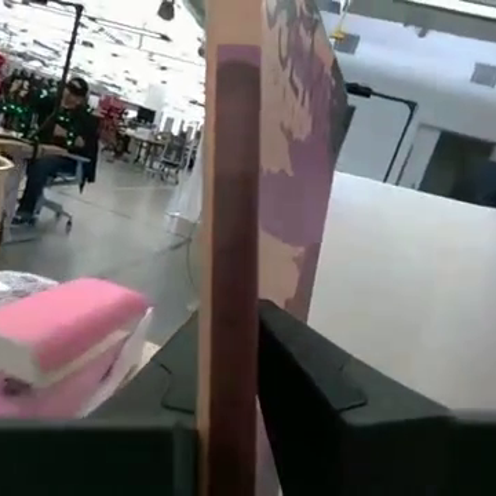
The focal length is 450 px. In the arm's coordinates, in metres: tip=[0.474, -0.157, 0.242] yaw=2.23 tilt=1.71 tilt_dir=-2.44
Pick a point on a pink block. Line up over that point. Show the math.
Pink block: at (51, 338)
Going straight down, the gripper lands: below the picture
Gap right in the picture ≈ -0.050 m
Gap up in the picture ≈ 0.035 m
Picture right, in the arm's axes = (cos(yaw), sin(yaw)) = (cos(2.23), sin(2.23)) = (-0.612, 0.790)
Picture up, in the arm's axes = (-sin(yaw), cos(yaw)) = (-0.790, -0.612)
Move = gap right × picture right + gap up × picture up = -0.050 × (-0.612, 0.790) + 0.035 × (-0.790, -0.612) = (0.003, -0.061) m
Goal = tip + move = (0.474, -0.157) + (0.003, -0.061) = (0.477, -0.218) m
Distance to move = √(0.003² + (-0.061)²) = 0.061 m
Lined up already (within 0.02 m)? 0.061 ≥ 0.02, so no
